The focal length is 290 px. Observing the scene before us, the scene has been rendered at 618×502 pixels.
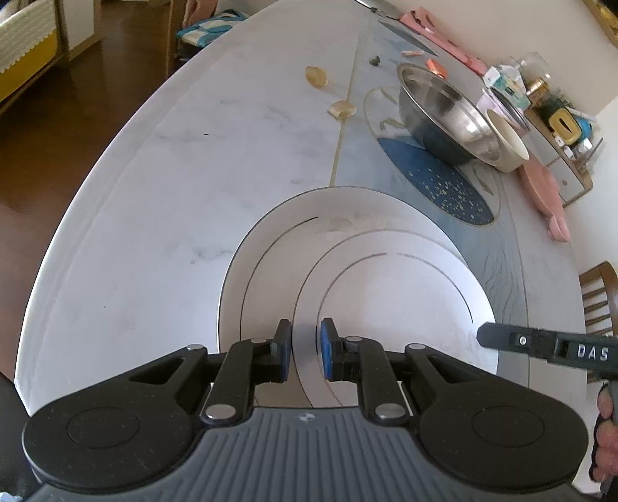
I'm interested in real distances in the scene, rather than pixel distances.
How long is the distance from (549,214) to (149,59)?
6.565ft

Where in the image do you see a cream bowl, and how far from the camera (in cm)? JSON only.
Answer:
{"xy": [505, 142], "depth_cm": 34.9}

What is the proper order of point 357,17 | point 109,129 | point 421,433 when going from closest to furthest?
point 421,433 < point 357,17 < point 109,129

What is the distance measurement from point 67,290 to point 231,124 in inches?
7.76

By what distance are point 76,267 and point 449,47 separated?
1111 mm

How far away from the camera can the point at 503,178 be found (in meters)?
0.41

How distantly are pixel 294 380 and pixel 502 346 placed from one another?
149 millimetres

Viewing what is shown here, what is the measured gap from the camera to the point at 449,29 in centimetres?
79.3

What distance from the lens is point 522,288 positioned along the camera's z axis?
0.31 meters

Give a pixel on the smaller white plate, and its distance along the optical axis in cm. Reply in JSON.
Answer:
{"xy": [386, 309], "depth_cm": 18.9}

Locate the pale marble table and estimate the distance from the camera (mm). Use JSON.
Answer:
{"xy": [174, 174], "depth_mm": 204}

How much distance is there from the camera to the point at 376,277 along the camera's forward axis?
193 mm

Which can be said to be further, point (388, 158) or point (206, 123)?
point (388, 158)

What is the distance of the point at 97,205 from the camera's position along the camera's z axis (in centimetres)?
17.1

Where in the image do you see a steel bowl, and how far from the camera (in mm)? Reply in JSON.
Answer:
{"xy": [444, 112], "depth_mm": 384}

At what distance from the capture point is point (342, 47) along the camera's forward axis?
1.314 ft

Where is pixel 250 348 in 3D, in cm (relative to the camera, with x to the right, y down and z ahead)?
(-1.9, 3.1, 9.4)

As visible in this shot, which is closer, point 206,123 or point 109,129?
point 206,123

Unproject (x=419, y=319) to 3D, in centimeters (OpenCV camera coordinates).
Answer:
(8.1, 4.4, 19.2)

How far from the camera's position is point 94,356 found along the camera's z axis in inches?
5.36

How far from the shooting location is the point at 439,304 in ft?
0.65

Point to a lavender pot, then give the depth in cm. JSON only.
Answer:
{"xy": [498, 104], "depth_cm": 40.8}

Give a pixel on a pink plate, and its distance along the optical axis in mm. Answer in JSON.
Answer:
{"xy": [541, 185], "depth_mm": 478}
